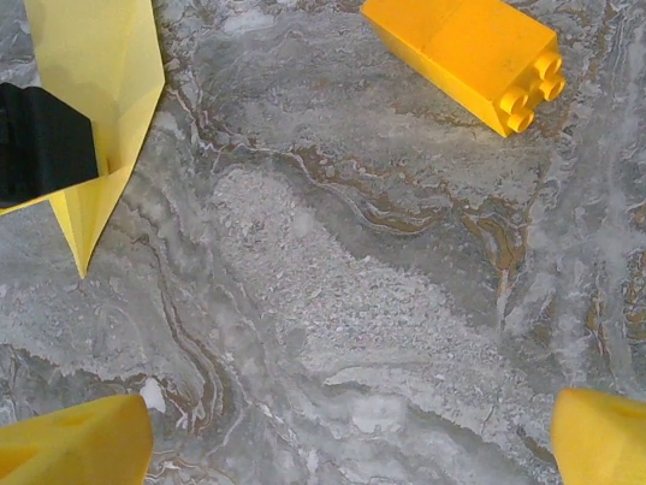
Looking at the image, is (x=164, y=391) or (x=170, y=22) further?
(x=170, y=22)

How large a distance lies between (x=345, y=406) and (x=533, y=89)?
0.481ft

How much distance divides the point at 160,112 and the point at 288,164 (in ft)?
0.374

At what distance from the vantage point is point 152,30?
0.320 meters

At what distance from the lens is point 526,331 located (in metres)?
0.168

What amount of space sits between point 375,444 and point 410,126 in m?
0.137

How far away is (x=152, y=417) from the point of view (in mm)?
255

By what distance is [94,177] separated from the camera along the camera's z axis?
28.3 centimetres

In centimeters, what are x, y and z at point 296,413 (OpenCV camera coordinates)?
(-1.2, 7.6, 21.1)

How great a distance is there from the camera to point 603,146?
167mm

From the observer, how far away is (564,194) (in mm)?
170

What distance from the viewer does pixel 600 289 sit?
0.158 meters

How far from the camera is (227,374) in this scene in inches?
9.24

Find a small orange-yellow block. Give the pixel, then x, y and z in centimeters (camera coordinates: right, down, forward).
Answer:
(464, 37), at (5.2, -7.5, 16.9)

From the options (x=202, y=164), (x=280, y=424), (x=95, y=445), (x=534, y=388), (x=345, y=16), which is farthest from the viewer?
(x=202, y=164)

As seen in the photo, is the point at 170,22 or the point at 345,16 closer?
the point at 345,16

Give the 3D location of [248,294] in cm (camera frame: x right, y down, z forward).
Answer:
(-3.7, 2.6, 23.8)

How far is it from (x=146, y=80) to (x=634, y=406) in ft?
1.053
